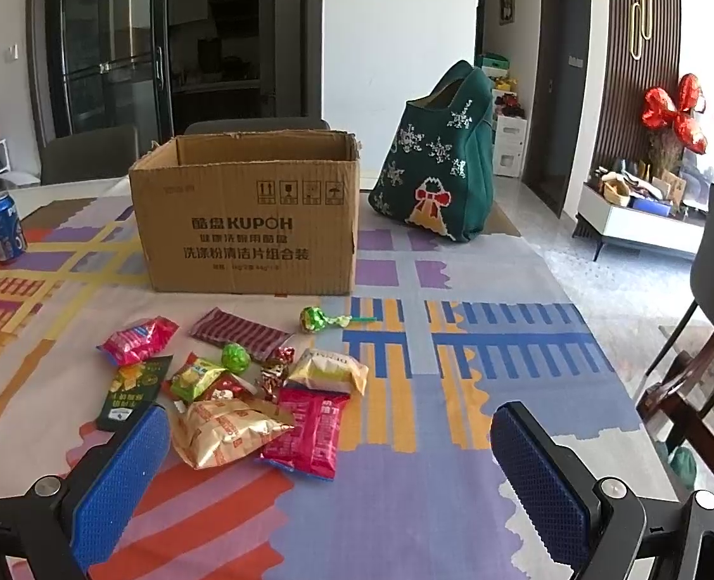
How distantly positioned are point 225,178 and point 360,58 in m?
1.254

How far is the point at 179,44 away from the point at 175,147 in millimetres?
3651

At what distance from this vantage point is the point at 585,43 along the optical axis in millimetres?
2391

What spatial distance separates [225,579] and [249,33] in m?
3.897

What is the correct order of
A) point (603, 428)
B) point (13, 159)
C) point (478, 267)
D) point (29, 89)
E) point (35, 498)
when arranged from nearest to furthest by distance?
point (35, 498), point (603, 428), point (478, 267), point (29, 89), point (13, 159)

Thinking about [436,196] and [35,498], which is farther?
[436,196]

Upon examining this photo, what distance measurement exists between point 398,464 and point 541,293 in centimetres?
29.6

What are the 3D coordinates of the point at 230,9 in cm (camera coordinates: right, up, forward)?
(-112.1, 260.4, 280.0)

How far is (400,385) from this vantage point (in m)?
0.317

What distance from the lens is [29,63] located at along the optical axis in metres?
1.197

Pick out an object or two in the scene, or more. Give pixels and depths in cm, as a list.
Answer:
- gold bag (224,431): 22.2 cm
- red-pink bag (306,432): 25.4 cm

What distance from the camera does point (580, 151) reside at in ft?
7.489

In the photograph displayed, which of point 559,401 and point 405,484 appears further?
point 559,401

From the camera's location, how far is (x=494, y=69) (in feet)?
11.072

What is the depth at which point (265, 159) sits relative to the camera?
18.23 inches

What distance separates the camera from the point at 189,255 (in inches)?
14.89

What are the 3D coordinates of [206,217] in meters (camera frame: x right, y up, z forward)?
(-0.145, 0.071, 0.354)

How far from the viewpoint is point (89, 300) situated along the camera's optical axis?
38.5 cm
